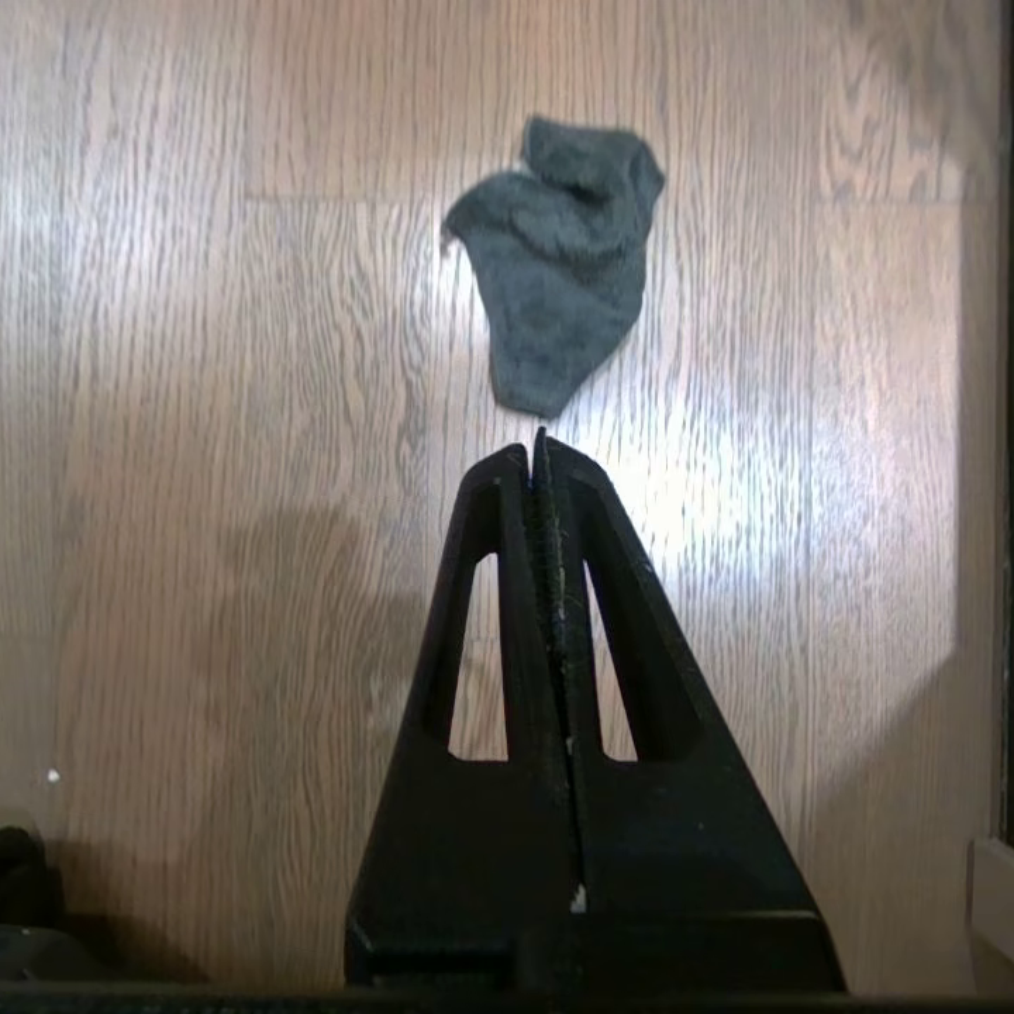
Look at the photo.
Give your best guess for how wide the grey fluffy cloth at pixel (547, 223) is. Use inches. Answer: 4.6 inches
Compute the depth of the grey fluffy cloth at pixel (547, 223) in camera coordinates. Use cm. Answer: 56.7 centimetres
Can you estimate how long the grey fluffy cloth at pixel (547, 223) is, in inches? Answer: 7.0 inches
